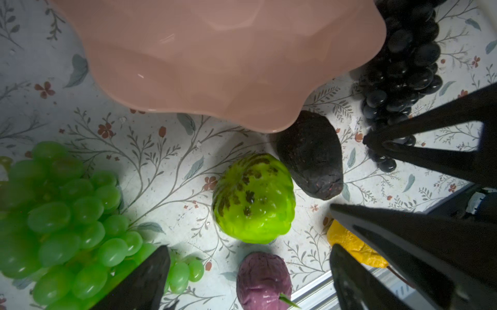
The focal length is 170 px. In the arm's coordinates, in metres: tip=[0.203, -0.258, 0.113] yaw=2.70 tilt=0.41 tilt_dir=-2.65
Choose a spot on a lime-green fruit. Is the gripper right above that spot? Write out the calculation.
Lime-green fruit: pixel (254, 198)
Going straight down, the gripper lands at: (236, 222)
Error right in the image: about 0.012 m
Error up in the image: about 0.017 m
Image right, in the arm's axes = (cos(yaw), sin(yaw)) = (cos(2.70), sin(2.70)) = (-0.904, 0.427)
Image up, in the arm's axes = (-sin(yaw), cos(yaw)) = (-0.427, -0.904)
Move = error right * image right + error up * image up = 0.012 * (-0.904, 0.427) + 0.017 * (-0.427, -0.904) = (-0.018, -0.010) m
New position = tip + move = (0.203, -0.258) + (-0.018, -0.010) = (0.185, -0.268) m
Length of the move = sqrt((-0.018)^2 + (-0.010)^2) = 0.021 m
Lined up (within 0.02 m)? 0.021 >= 0.02, so no
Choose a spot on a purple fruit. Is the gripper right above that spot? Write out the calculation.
Purple fruit: pixel (264, 282)
Going straight down, the gripper lands at: (236, 222)
Error right in the image: about 0.030 m
Error up in the image: about -0.072 m
Image right, in the arm's axes = (cos(yaw), sin(yaw)) = (cos(2.70), sin(2.70)) = (-0.904, 0.427)
Image up, in the arm's axes = (-sin(yaw), cos(yaw)) = (-0.427, -0.904)
Move = error right * image right + error up * image up = 0.030 * (-0.904, 0.427) + (-0.072) * (-0.427, -0.904) = (0.004, 0.078) m
New position = tip + move = (0.203, -0.258) + (0.004, 0.078) = (0.207, -0.180) m
Length of the move = sqrt(0.004^2 + 0.078^2) = 0.078 m
Lined up (within 0.02 m)? 0.078 >= 0.02, so no
